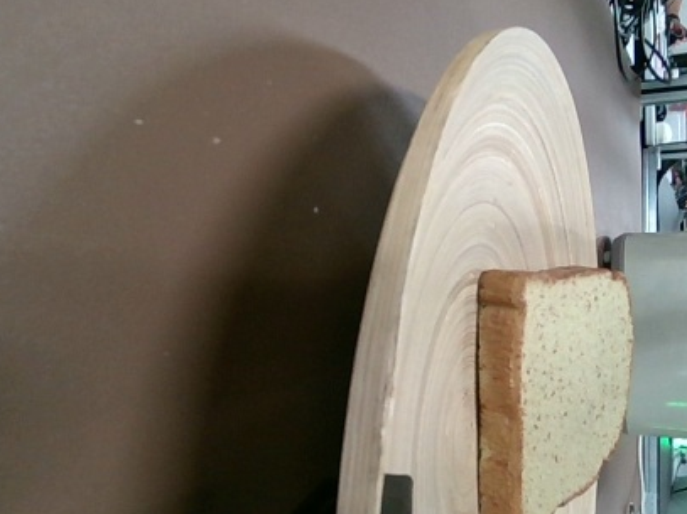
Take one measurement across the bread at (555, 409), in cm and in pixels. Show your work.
True size ~ 9.4 cm
Endpoints: (555, 270), (555, 509)
Size in pixels = 509 - 270 = 239 px
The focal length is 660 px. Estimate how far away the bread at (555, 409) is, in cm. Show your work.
Distance from the camera = focal length * true size / size in pixels = 660 * 9.4 / 239 = 26.0 cm
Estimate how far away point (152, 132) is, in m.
0.138
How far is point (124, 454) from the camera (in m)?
0.130
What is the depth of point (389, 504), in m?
0.142
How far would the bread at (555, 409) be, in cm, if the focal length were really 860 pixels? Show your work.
Distance from the camera = focal length * true size / size in pixels = 860 * 9.4 / 239 = 33.8 cm
